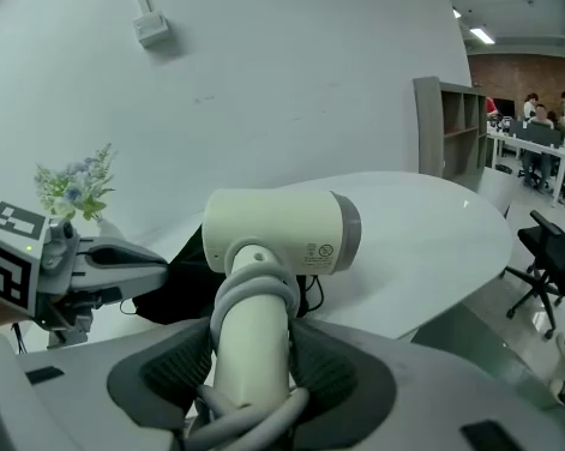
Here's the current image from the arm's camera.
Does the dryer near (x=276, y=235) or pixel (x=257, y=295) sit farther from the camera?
dryer near (x=276, y=235)

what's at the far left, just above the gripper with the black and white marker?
It's a bunch of pale blue and white flowers with green leaves.

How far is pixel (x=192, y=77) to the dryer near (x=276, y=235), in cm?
57.4

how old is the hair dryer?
can't tell from the photo

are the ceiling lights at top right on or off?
on

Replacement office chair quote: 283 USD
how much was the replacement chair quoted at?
283 USD

